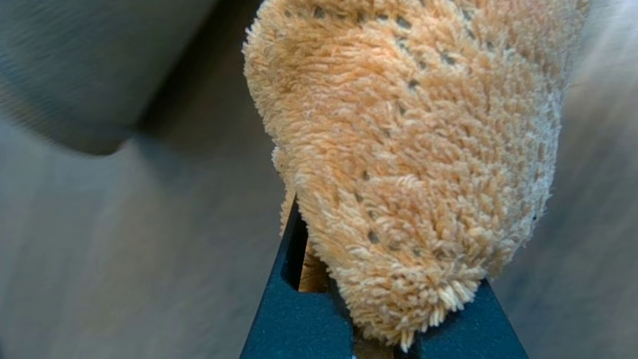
Please give distance of the spot at (x=330, y=311) from the spot at (x=223, y=85). (in inches) A rough figure will do. 10
What's the as-the-crow-flies distance from the spot at (x=263, y=263) to the spot at (x=18, y=221)? (in inches) A rough figure will do. 11
Straight-line distance, the spot at (x=244, y=314) to the spot at (x=456, y=355)? (in inches) A rough figure will do. 10
At what distance from the camera does the spot at (x=456, y=355) appear? (in inches) A rough figure will do. 3
How do the spot at (x=411, y=323) and the spot at (x=263, y=263) compare, which is closer to the camera? spot at (x=411, y=323)
What distance separates the spot at (x=18, y=221) from the camera? (in inches) A rough figure will do. 17
From this vantage point, how far off is the spot at (x=244, y=314)? (in inches) A rough figure will do. 12
What's the depth of the spot at (x=330, y=311) in this frame? (in inches) A rough figure will do. 3
